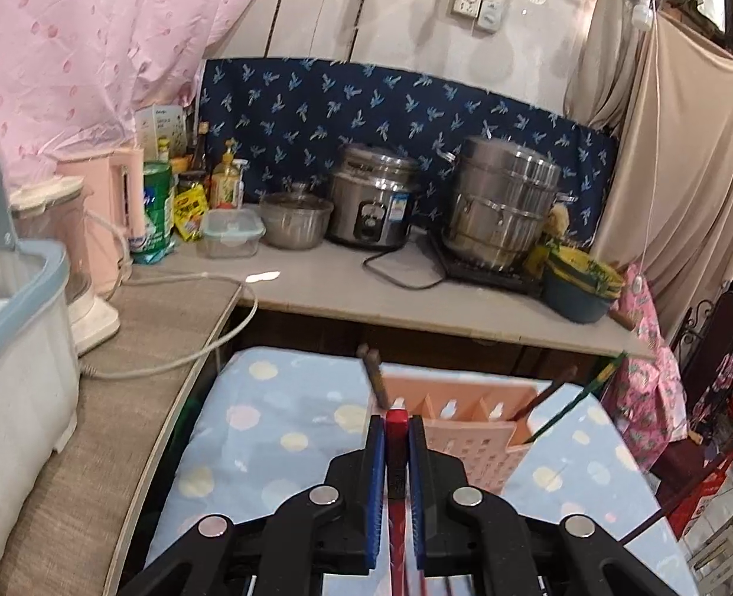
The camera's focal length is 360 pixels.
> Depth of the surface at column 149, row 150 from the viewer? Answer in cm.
81.8 cm
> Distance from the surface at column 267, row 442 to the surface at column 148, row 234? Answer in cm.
52.9 cm
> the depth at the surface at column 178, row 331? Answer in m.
0.478 m
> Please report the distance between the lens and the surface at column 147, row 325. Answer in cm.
47.6 cm
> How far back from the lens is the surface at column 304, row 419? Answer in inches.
18.3 in
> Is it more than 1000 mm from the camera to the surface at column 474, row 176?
no
